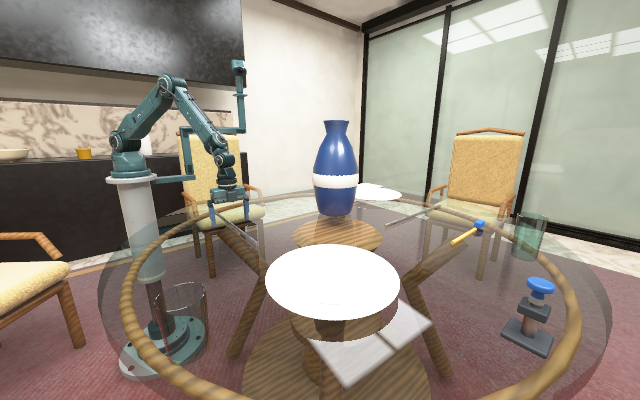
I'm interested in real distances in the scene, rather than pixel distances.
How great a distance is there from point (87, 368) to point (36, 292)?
43.2 cm

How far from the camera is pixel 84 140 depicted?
7.664ft

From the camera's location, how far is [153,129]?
265.5 centimetres

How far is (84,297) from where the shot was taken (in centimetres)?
167.3

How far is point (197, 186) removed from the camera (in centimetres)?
206.6

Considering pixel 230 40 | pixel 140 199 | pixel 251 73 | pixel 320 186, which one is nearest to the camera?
pixel 320 186

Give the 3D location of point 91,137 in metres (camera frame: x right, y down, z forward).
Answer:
(-2.191, -0.599, 2.362)

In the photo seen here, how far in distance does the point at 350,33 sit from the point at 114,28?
3680 mm

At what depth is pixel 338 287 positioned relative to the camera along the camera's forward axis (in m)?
0.541

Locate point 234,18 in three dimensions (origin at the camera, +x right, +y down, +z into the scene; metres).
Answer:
(-0.935, -1.985, 2.694)

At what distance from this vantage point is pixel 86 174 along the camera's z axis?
2.121m

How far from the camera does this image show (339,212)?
0.986 m

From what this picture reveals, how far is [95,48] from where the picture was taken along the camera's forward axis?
81.68 inches

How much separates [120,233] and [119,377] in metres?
1.655

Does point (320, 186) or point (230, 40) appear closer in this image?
point (320, 186)

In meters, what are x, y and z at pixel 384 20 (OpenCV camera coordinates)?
(1.035, -2.881, 3.955)

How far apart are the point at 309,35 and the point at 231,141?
2.881 m

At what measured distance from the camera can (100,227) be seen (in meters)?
2.251

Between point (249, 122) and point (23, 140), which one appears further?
point (249, 122)

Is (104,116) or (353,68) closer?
(104,116)

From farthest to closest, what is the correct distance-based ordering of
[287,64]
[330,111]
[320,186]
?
[330,111]
[287,64]
[320,186]

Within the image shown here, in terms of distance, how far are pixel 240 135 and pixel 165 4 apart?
5.248ft

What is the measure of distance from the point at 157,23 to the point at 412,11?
3.336 m
